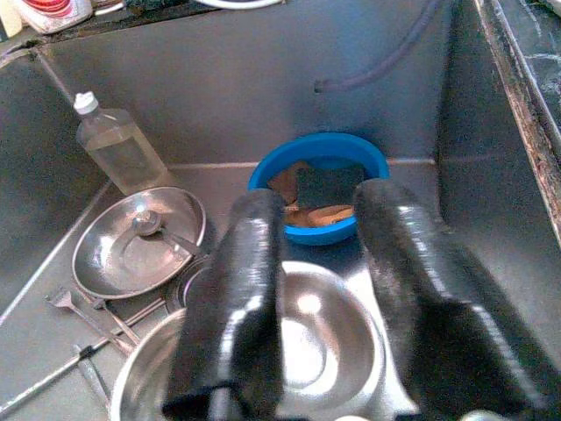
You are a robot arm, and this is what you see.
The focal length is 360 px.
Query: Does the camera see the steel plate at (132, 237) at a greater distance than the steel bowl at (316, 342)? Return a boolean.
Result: True
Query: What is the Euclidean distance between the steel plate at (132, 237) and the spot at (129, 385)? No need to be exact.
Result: 24 centimeters.
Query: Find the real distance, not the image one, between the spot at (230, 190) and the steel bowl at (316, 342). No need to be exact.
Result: 24 centimeters.
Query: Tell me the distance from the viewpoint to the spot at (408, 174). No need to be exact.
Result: 42 centimeters.
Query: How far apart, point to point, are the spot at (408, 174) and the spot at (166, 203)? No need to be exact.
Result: 32 centimeters.
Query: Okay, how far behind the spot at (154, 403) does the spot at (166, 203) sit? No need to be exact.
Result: 20 centimeters.
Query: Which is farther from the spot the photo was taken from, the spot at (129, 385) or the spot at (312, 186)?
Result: The spot at (312, 186).
